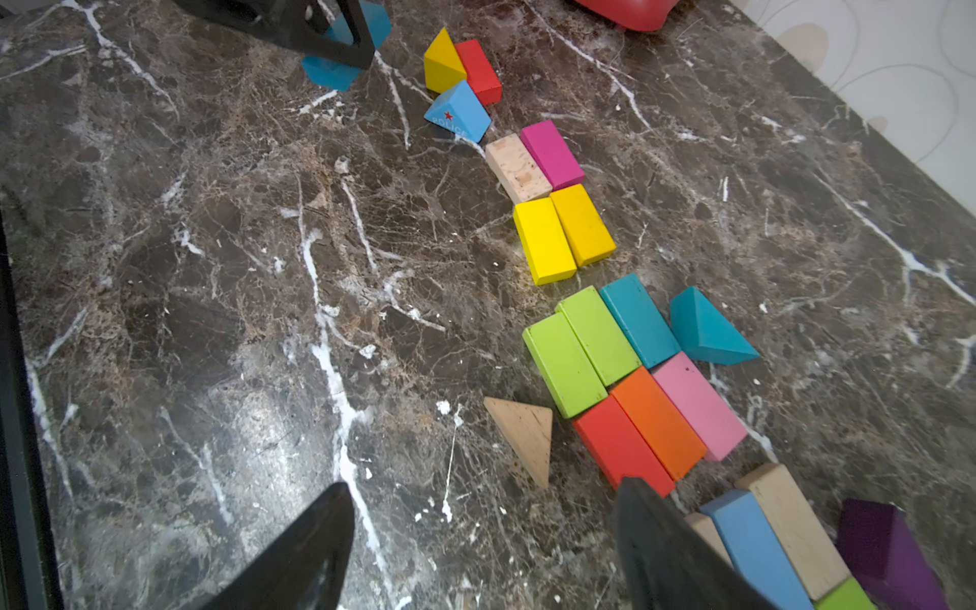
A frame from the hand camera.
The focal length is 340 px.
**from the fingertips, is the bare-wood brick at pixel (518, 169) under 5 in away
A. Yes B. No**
B

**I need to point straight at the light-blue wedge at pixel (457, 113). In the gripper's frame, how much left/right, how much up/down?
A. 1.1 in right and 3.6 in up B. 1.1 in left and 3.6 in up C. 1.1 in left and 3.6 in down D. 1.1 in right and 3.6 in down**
B

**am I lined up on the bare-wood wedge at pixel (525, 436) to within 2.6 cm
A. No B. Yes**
A

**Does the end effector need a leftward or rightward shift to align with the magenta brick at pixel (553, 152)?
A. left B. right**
B

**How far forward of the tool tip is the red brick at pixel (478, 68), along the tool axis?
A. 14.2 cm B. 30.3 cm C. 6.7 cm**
B

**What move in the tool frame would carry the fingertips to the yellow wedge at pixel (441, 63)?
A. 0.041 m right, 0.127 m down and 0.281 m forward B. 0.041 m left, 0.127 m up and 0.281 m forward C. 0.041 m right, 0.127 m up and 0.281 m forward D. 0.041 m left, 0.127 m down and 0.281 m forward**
B

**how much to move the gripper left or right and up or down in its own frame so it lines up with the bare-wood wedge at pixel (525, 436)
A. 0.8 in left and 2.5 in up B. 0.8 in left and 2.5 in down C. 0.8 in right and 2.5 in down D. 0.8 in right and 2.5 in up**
C

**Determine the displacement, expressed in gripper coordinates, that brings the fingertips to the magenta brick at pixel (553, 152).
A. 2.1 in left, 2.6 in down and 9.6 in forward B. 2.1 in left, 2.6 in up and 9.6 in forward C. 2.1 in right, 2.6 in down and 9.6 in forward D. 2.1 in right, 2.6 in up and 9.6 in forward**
D

